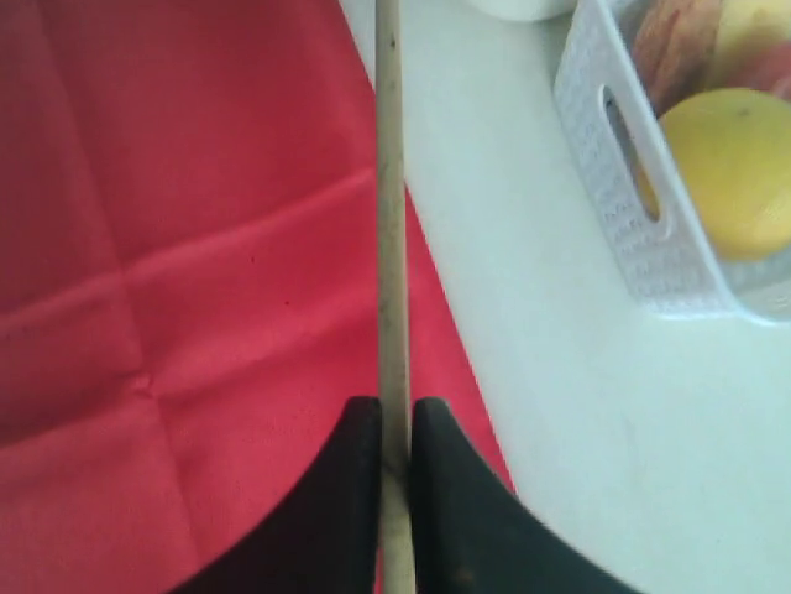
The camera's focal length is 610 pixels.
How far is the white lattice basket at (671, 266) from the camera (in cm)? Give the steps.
True span ≈ 12.3 cm
Opposite edges: (571, 27), (736, 314)
Apparent span = √((736 − 571)² + (314 − 27)²) = 331 px
Depth = focal length × true span / apparent span = 610 × 12.3 / 331 = 22.7 cm
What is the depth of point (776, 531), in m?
0.268
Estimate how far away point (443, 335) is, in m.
0.273
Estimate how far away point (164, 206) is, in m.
0.287
